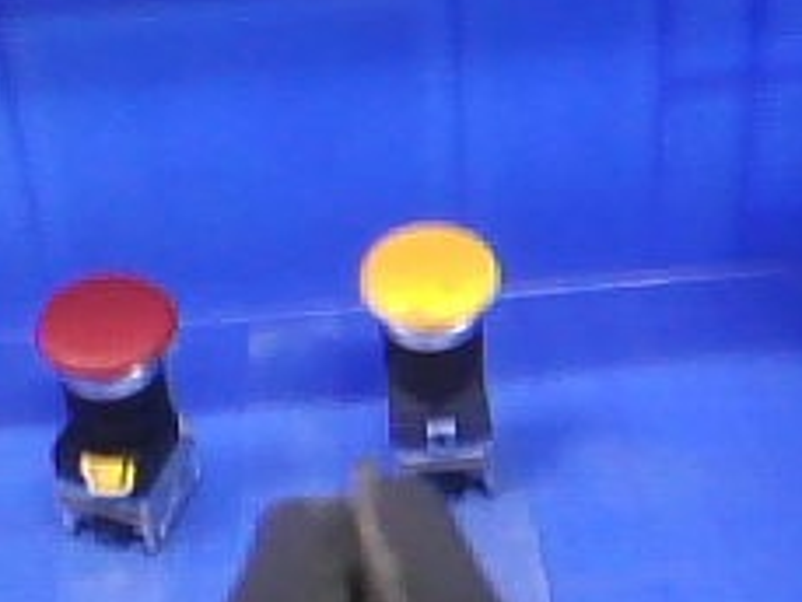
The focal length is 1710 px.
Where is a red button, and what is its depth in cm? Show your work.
Pixel: (103, 327)
Edge pixels: (40, 327), (176, 327)
Span in the image = 176 - 40 = 136 px
Real span ≈ 3.7 cm
Distance from the camera = focal length · real span / span in the image = 1710 · 3.7 / 136 = 46.5 cm
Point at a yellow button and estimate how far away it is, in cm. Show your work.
Pixel: (429, 278)
Edge pixels: (362, 280), (499, 280)
Span in the image = 499 - 362 = 137 px
Real span ≈ 3.7 cm
Distance from the camera = focal length · real span / span in the image = 1710 · 3.7 / 137 = 46.2 cm
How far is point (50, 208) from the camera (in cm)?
54.6
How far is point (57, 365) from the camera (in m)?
0.458
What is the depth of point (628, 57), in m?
0.529
